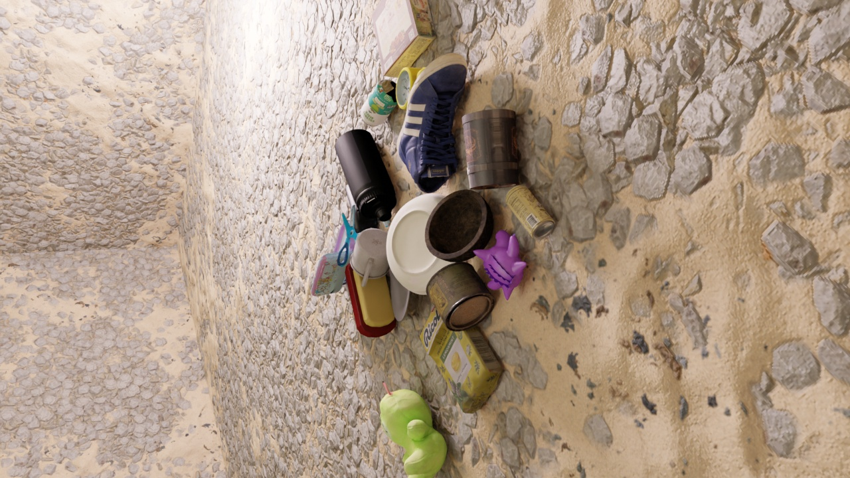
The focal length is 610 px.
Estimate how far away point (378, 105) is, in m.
1.206
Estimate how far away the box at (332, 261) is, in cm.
139.7
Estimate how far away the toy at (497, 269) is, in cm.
91.8
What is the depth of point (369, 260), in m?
1.202
